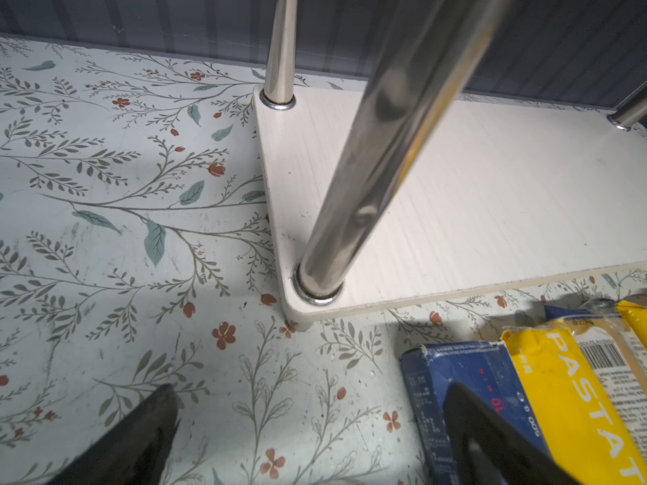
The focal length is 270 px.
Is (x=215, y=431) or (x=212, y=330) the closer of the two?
(x=215, y=431)

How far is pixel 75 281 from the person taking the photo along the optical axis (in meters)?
0.183

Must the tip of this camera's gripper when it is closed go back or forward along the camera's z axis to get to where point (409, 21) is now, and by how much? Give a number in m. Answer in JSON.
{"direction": "back", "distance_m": 0.040}

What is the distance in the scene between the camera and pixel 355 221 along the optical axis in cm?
9.5

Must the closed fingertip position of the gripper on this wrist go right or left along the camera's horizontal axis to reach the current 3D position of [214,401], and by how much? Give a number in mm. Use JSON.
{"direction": "left", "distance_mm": 64}

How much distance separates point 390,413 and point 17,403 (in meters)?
0.225

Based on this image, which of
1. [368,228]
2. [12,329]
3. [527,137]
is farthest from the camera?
[527,137]

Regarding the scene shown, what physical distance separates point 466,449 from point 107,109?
368 millimetres

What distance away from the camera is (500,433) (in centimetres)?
7.3

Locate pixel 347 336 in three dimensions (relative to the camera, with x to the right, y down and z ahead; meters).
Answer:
(0.019, 0.068, 0.214)

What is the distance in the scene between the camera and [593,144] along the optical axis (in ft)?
1.095

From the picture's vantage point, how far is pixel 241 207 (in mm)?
247

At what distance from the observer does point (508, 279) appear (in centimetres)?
19.5

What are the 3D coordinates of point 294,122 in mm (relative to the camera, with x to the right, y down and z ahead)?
(-24, -92, 223)

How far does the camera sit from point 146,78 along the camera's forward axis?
30.2cm

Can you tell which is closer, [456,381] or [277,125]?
[456,381]

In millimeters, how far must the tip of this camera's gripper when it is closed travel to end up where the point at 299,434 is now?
103

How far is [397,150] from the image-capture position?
71 mm

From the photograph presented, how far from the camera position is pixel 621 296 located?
1.032ft

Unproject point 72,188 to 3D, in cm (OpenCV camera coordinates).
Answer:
(-20.7, -4.2, 21.6)

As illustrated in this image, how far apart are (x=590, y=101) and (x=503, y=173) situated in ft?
1.947

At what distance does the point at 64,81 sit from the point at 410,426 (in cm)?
43.6

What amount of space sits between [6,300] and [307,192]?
0.207 m

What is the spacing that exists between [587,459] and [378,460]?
13.5cm

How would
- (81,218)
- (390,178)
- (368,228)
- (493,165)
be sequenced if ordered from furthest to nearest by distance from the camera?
(493,165)
(81,218)
(368,228)
(390,178)

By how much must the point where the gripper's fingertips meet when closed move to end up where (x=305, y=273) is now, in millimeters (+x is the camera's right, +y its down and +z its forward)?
(-5, -35, 49)

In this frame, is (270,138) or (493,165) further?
(493,165)
